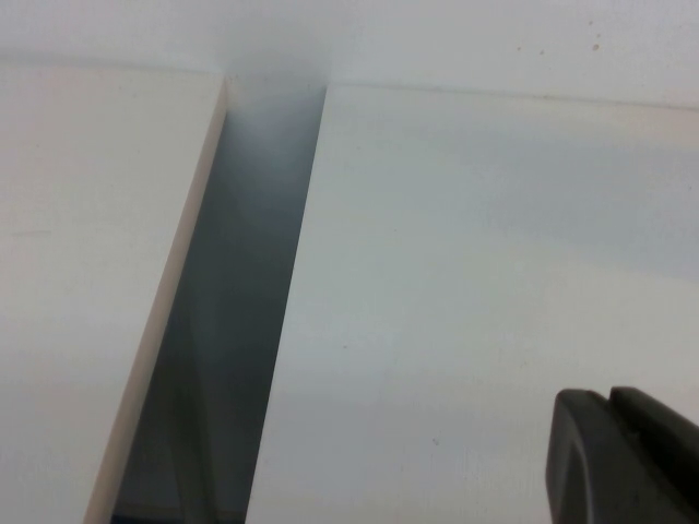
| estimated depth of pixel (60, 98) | 57.7 cm |
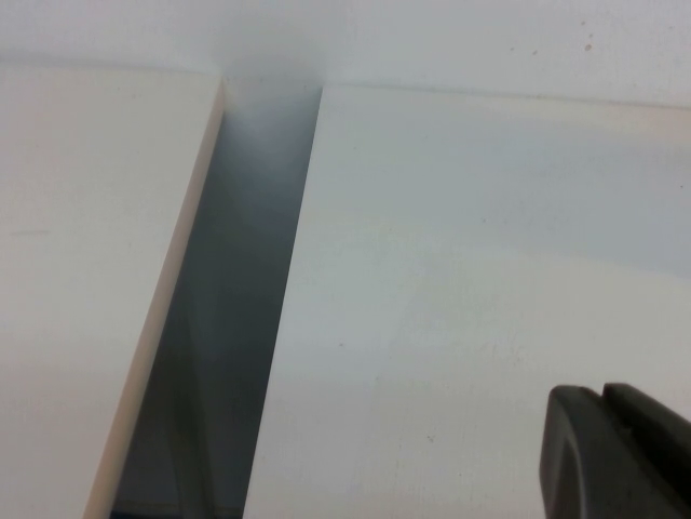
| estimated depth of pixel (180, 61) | 63.5 cm |
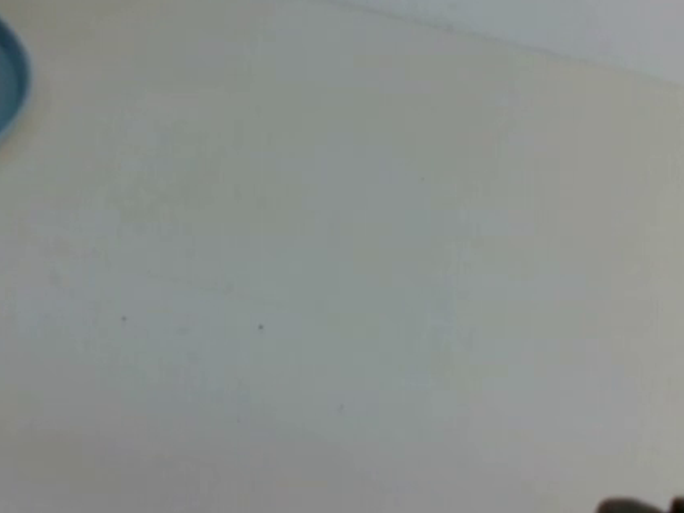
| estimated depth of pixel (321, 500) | 29.4 cm |
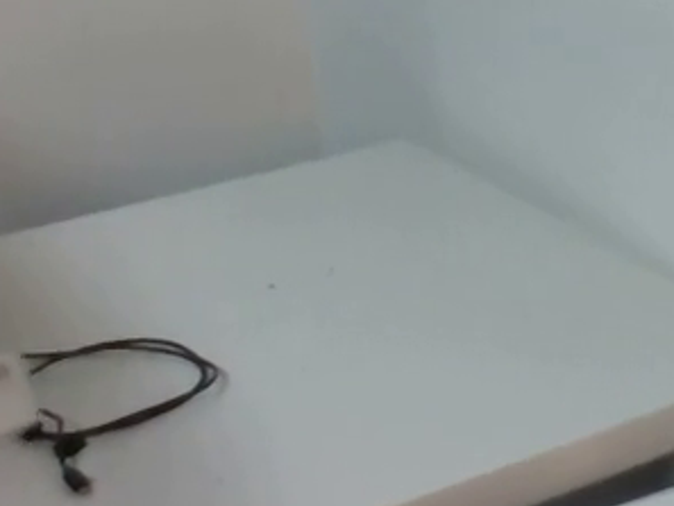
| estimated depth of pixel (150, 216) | 132.0 cm |
